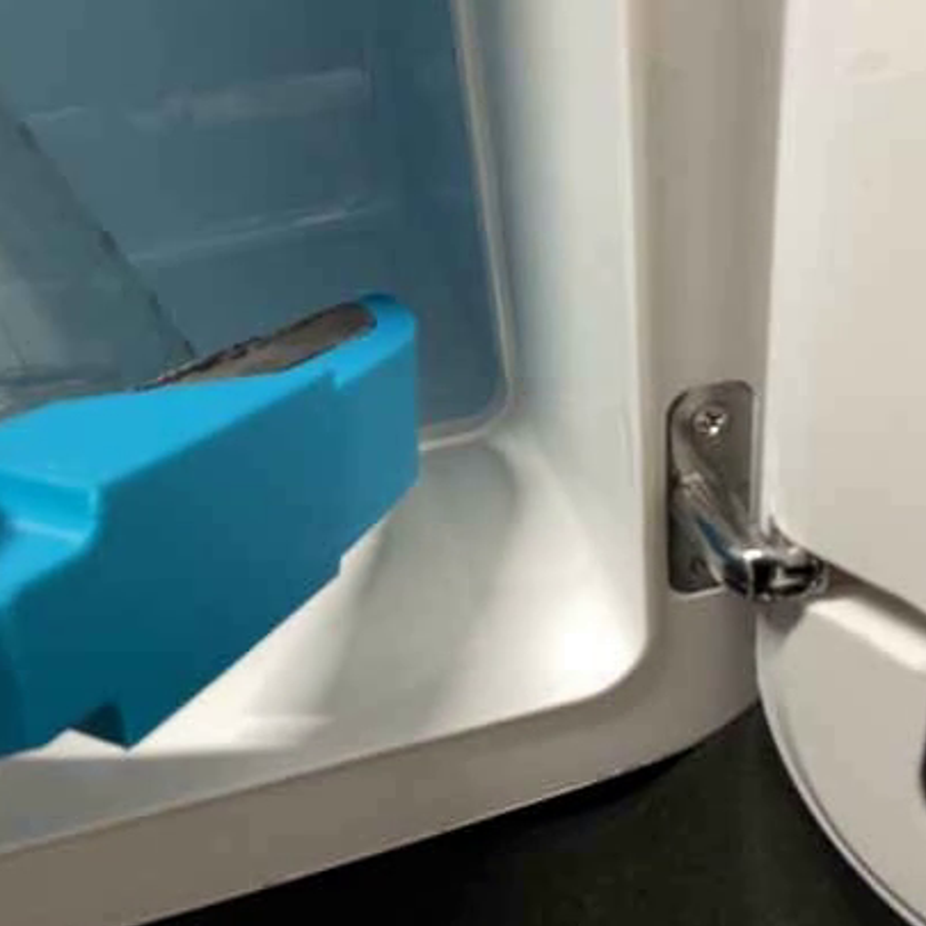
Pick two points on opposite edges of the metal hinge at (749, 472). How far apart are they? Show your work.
Real size ~ 2.7 cm
Endpoints: (749, 385), (749, 597)
Size in pixels = 597 - 385 = 212 px
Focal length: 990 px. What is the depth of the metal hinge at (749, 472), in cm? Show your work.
Depth = focal length * real size / size in pixels = 990 * 2.7 / 212 = 12.6 cm
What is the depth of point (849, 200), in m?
0.099
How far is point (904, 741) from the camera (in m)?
0.124
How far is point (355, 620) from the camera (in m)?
0.175
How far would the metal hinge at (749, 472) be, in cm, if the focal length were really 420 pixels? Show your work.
Depth = focal length * real size / size in pixels = 420 * 2.7 / 212 = 5.3 cm
